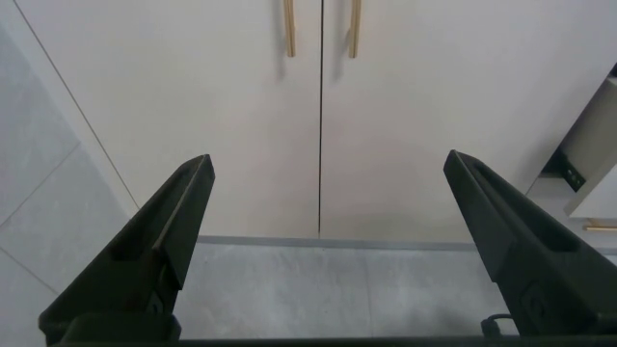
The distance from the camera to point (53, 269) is 0.513m.
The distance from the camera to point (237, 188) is 0.608m.
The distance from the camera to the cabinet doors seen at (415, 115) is 0.484m.
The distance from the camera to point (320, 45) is 0.412m.
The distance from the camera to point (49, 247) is 0.508m.
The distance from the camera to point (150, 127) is 0.518m.
